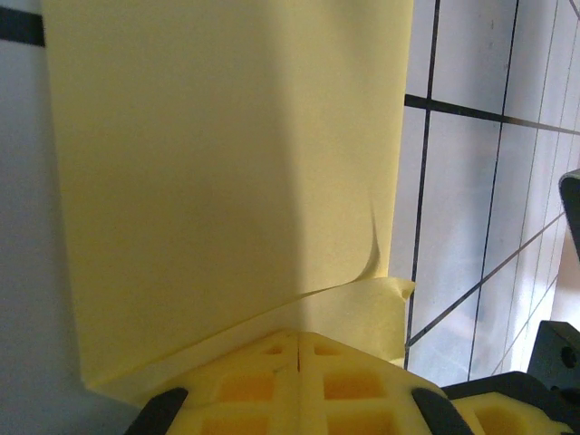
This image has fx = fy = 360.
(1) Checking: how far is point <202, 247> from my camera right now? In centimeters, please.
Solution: Approx. 7.2cm
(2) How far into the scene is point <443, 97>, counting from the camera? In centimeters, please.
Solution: Approx. 14.2cm
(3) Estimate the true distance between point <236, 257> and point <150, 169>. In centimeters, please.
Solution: Approx. 2.7cm
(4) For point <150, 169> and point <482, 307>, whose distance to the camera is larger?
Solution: Point <482, 307>
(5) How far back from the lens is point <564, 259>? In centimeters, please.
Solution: Approx. 56.4cm
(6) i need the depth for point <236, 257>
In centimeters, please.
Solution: Approx. 7.8cm
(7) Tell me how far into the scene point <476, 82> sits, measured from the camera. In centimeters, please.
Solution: Approx. 16.5cm
